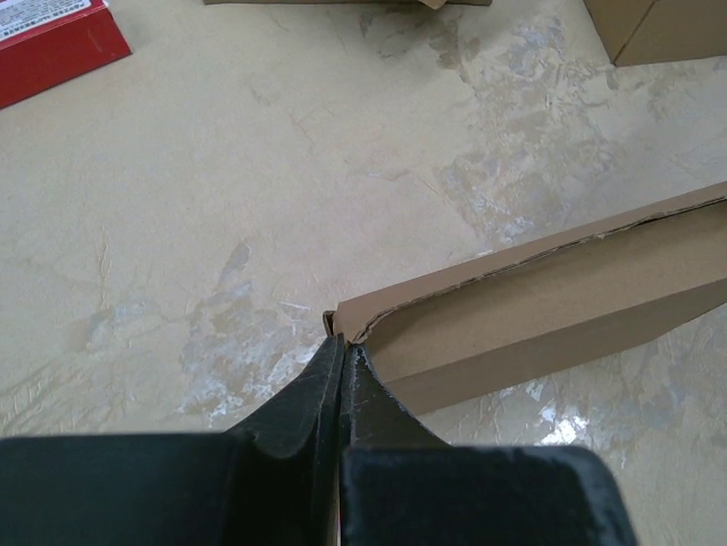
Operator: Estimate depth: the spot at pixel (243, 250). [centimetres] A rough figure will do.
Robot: 31 cm
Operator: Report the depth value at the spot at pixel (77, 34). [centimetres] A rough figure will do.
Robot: 33 cm
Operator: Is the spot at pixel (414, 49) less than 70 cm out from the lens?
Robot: yes
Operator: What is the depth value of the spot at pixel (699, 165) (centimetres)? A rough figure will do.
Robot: 34 cm
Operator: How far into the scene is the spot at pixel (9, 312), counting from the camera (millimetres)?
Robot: 287 mm
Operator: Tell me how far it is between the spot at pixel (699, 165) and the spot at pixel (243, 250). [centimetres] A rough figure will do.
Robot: 35 cm
